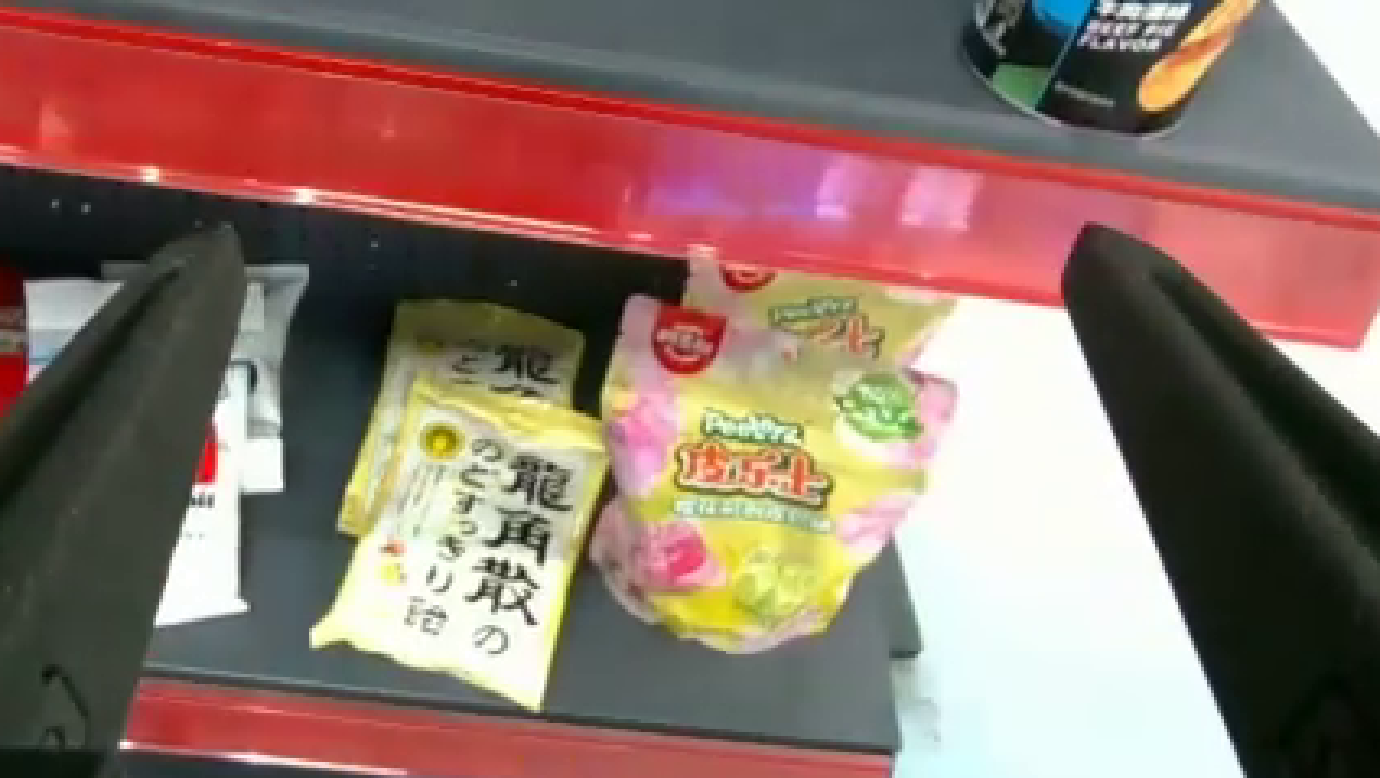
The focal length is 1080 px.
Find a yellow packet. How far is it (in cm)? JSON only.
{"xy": [463, 555], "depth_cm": 63.1}
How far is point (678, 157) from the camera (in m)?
0.286
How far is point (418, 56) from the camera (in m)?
0.280
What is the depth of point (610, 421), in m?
0.579
